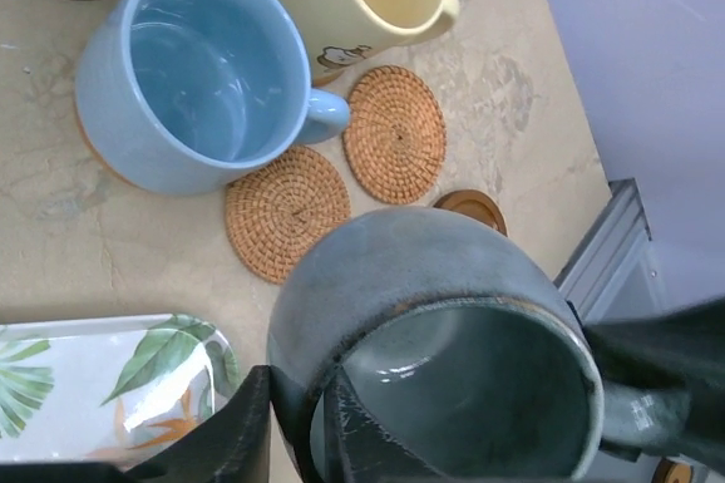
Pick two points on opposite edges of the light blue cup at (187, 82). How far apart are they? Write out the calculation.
True span ≈ 12.0 cm
Opposite edges: (84, 129), (297, 33)
Span in the image = √((297 - 84)² + (129 - 33)²) = 234 px
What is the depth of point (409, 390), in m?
0.186
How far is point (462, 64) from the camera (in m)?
0.432
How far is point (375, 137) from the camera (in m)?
0.380
